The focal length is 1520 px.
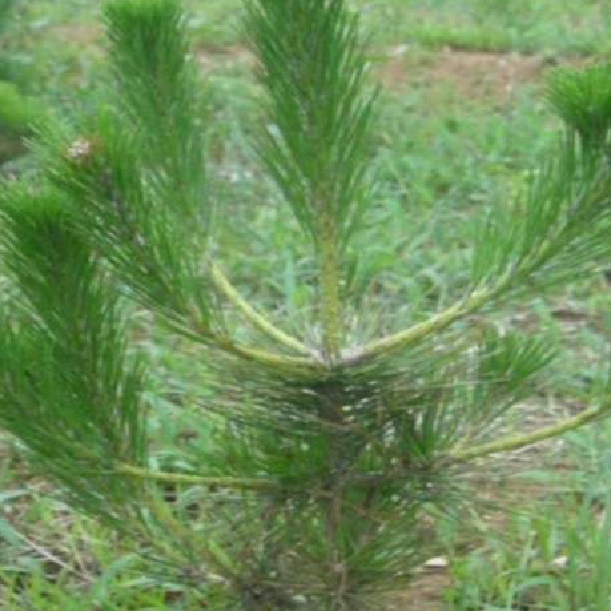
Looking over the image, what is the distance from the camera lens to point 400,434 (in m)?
1.58

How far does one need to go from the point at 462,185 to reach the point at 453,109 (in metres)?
1.00

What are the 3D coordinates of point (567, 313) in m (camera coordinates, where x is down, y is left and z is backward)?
(0.02, -0.55, -3.15)

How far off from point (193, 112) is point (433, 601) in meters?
0.82

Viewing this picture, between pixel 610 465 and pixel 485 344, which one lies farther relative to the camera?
pixel 610 465

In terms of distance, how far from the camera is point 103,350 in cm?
149

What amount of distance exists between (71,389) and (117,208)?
195 mm

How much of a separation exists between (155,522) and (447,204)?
228cm

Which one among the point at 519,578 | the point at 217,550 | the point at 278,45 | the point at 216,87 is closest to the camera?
the point at 278,45

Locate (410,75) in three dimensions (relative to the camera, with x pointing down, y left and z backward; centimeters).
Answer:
(-84, -38, -552)

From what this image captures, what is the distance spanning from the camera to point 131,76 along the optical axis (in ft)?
5.14

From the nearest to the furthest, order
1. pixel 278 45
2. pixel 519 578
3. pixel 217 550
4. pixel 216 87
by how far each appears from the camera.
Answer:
pixel 278 45, pixel 217 550, pixel 519 578, pixel 216 87

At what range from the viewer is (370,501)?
1.64 metres

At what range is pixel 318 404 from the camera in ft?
5.02

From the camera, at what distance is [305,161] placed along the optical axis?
1.45m

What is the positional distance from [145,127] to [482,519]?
711 millimetres

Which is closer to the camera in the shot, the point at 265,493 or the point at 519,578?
the point at 265,493

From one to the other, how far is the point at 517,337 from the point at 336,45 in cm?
40

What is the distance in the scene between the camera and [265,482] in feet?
5.21

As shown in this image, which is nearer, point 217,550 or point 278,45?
point 278,45

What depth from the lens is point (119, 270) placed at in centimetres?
145

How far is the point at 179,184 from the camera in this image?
1.55m

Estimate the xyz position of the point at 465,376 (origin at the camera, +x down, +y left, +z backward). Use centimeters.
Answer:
(7, -17, -159)
